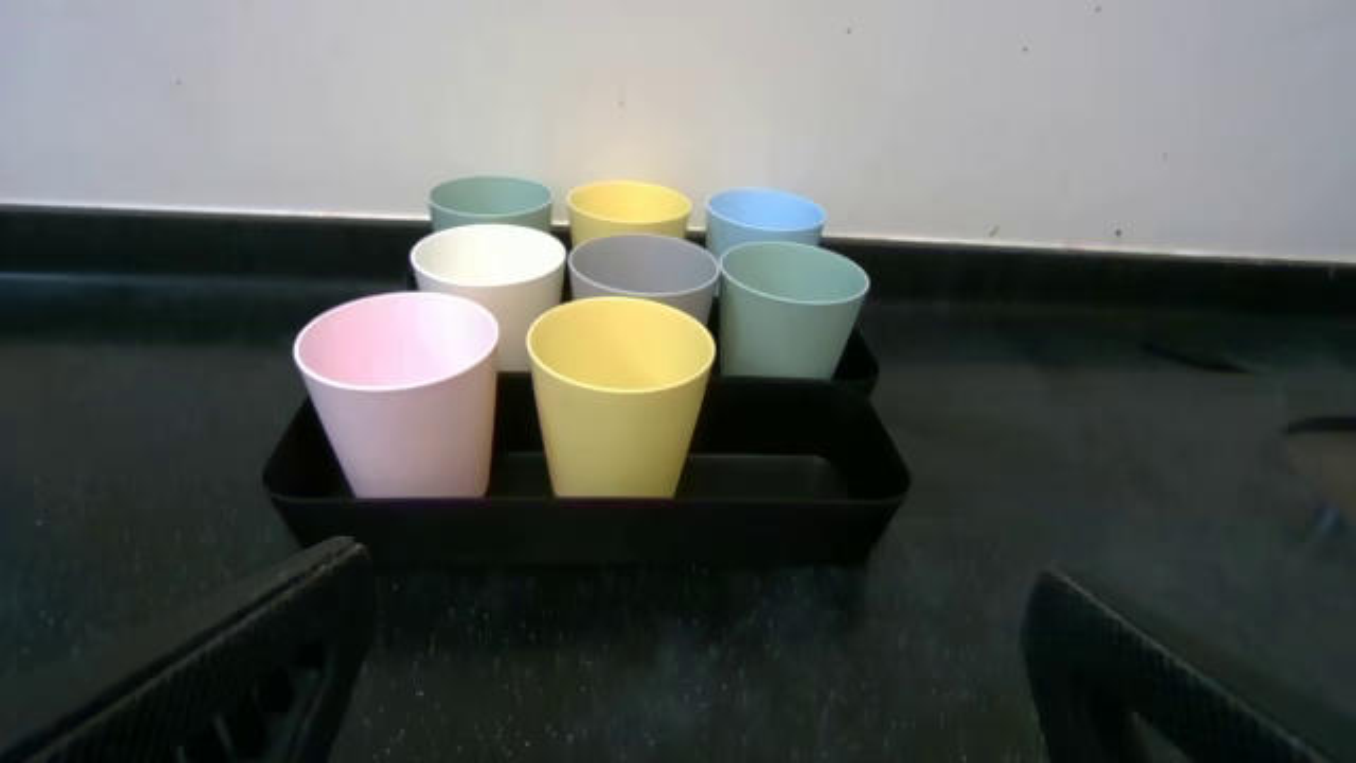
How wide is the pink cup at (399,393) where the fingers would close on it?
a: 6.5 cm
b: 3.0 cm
a
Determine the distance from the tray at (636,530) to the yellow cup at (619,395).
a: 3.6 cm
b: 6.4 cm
b
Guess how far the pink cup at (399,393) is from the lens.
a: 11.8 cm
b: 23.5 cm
b
